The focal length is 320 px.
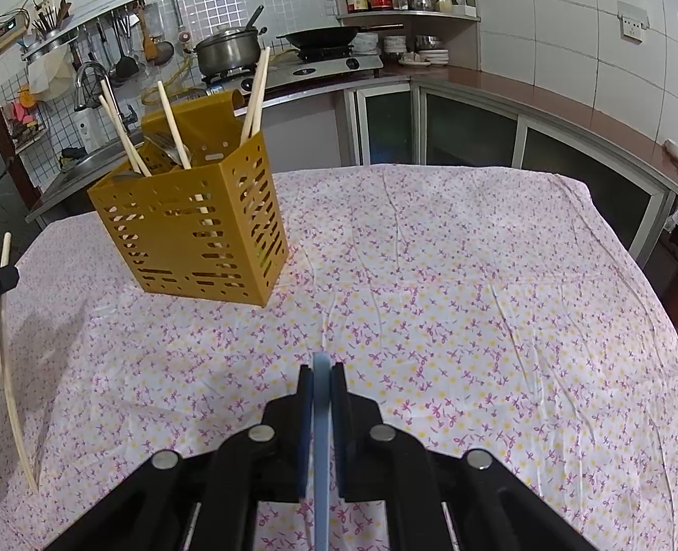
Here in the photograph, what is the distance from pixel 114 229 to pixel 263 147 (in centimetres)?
15.6

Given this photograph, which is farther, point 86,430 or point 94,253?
point 94,253

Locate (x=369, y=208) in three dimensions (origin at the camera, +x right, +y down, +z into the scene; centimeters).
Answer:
(3.5, -7.7, 35.2)

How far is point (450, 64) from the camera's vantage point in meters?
1.42

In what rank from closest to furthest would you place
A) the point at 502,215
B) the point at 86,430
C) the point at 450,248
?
the point at 86,430, the point at 450,248, the point at 502,215

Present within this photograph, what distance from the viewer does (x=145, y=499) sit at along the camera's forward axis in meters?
0.04

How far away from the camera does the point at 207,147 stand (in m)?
0.25

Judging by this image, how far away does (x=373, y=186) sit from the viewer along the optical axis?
0.39 m

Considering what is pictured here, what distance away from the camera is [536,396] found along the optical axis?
17.4 centimetres

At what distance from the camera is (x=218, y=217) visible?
0.681 ft

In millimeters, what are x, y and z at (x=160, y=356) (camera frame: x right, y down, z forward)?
(-150, 68, 229)

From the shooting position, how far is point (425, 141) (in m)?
1.27

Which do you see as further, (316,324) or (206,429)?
(316,324)

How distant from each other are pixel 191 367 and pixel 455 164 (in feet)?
4.22

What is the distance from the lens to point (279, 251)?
29.0 centimetres

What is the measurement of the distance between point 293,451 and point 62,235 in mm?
636

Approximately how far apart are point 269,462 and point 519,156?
3.632 feet

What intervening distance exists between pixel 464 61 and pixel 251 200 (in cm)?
176.7

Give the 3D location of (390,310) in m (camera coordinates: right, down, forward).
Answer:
(0.041, 0.027, 0.245)

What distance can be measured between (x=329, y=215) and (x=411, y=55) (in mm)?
1543

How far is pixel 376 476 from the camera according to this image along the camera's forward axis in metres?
0.06

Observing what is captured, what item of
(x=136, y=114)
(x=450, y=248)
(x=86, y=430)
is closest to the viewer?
(x=86, y=430)

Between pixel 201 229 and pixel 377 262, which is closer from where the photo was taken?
pixel 201 229
